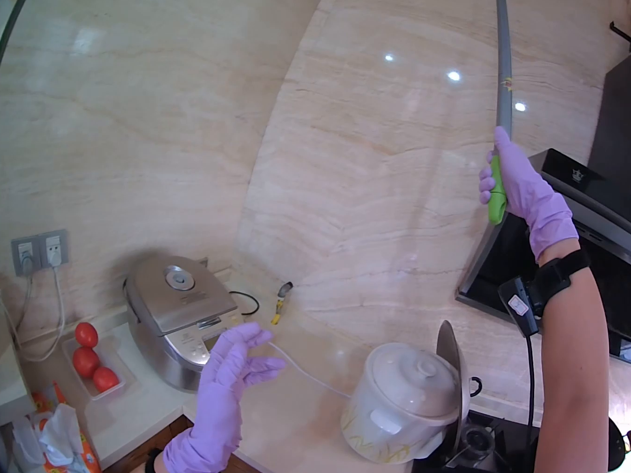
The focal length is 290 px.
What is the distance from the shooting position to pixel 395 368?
1.922 ft

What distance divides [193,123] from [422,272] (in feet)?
2.743

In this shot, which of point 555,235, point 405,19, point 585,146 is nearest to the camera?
point 555,235

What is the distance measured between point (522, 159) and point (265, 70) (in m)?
0.885

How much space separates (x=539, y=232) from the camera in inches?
9.55

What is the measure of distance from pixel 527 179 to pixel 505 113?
13.2 cm

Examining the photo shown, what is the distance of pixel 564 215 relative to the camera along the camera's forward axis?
0.216 metres

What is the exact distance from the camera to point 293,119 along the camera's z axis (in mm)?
966

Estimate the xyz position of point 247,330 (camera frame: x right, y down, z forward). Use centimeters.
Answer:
(-7.2, 9.5, 27.8)

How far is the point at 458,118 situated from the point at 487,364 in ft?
2.729

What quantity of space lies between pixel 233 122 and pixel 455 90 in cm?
72.8

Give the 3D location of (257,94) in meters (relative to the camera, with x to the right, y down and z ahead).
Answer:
(-0.221, -0.491, 0.910)

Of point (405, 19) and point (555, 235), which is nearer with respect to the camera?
point (555, 235)

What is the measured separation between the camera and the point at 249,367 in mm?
289

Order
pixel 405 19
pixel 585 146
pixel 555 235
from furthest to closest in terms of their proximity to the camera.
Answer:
pixel 405 19 → pixel 585 146 → pixel 555 235

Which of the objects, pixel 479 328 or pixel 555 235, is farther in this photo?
pixel 479 328

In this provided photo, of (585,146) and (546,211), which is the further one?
(585,146)

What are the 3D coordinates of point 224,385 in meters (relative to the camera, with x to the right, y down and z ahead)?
(-0.085, 0.129, 0.219)

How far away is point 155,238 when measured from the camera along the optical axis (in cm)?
78.6

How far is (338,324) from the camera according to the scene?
1.021m

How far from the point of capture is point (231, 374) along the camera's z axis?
0.227 meters

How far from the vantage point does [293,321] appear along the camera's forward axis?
1.051 m

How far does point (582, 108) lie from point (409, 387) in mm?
957
